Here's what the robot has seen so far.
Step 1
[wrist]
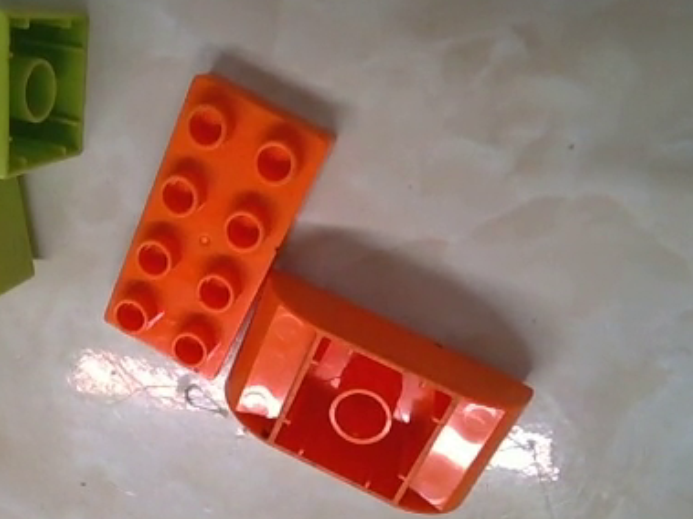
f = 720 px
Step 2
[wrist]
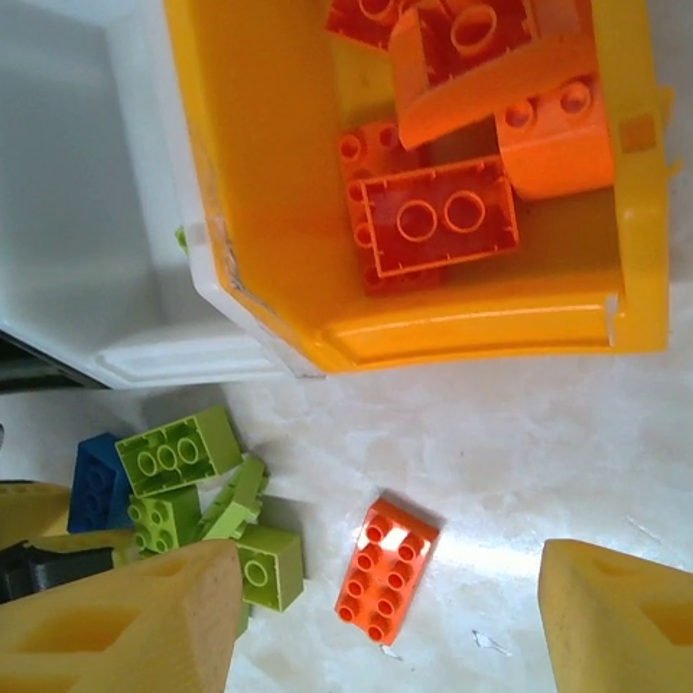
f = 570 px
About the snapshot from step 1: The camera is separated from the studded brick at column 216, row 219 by 6.2 inches.
